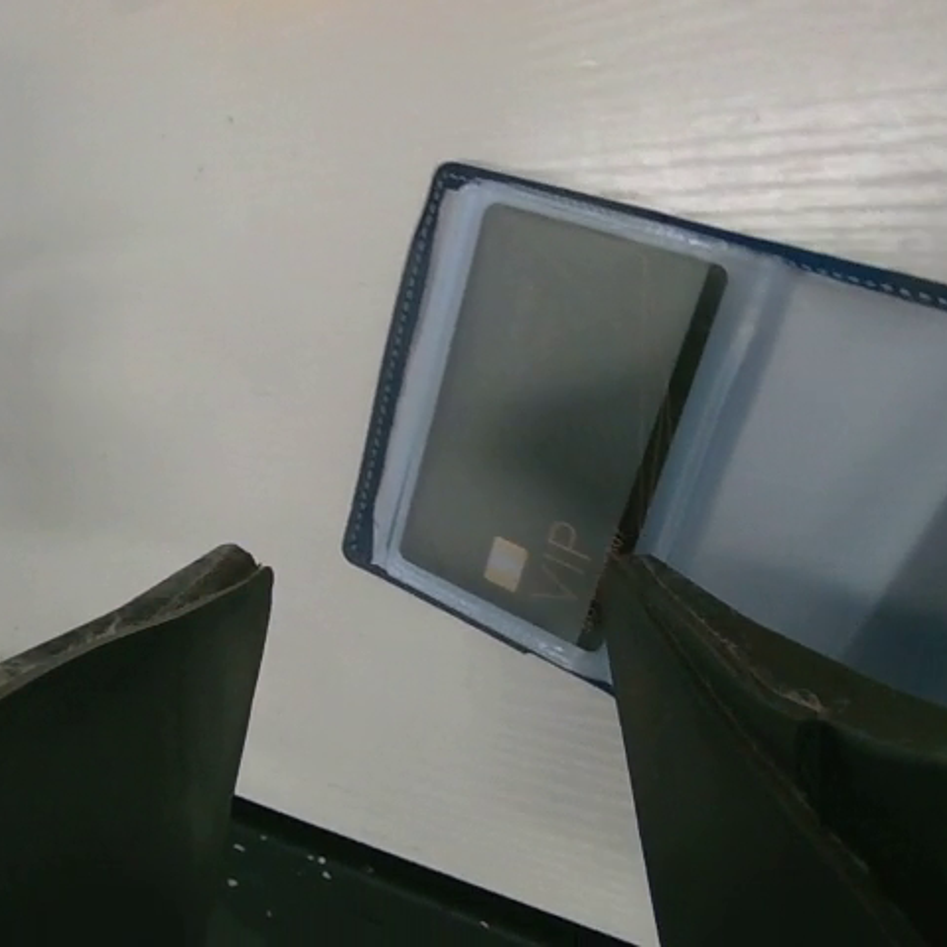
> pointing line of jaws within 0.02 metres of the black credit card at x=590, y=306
no
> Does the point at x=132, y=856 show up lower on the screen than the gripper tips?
yes
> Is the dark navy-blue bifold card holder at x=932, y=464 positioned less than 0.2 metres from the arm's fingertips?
yes
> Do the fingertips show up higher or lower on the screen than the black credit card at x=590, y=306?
lower
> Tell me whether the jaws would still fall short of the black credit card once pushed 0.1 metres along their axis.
no
